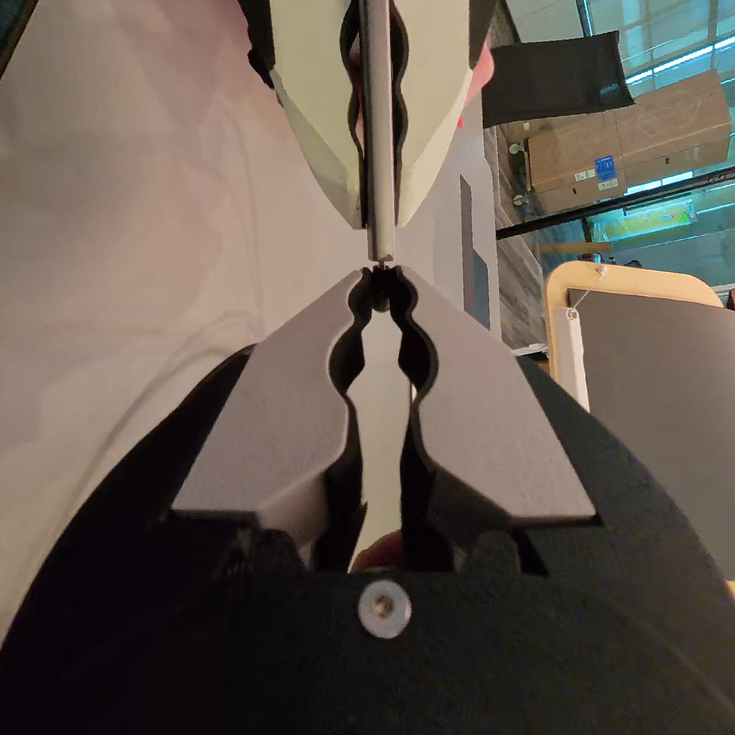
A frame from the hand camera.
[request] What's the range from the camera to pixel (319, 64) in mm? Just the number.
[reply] 124
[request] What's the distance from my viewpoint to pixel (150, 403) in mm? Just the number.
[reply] 255
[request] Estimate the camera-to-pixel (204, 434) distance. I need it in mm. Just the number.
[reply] 79
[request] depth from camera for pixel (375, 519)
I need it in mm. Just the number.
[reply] 425
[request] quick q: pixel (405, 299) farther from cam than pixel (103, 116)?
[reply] no
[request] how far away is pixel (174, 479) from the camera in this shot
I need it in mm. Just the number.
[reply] 72
